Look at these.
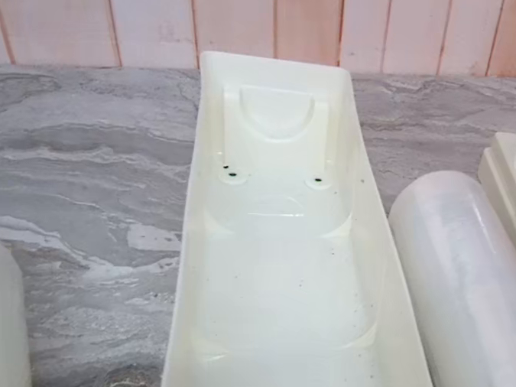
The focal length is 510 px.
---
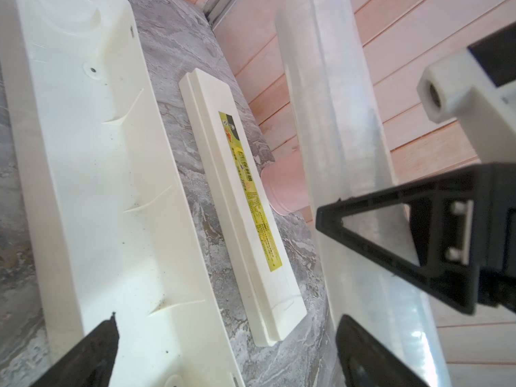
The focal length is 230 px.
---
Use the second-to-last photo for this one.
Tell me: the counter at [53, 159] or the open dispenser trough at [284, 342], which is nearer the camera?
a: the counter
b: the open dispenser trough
b
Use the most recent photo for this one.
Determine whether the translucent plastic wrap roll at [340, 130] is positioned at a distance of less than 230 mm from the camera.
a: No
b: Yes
b
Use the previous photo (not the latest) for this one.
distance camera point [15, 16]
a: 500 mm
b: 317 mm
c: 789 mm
a
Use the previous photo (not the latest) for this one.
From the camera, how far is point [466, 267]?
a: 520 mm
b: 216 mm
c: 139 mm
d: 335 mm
b
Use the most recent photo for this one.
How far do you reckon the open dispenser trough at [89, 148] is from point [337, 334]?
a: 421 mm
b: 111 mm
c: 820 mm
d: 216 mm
d
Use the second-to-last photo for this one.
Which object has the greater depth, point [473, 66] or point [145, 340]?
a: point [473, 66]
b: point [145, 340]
a
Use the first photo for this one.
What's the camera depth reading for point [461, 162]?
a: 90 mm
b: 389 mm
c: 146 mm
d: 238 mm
b
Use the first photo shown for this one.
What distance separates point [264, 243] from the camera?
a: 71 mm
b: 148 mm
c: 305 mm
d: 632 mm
c
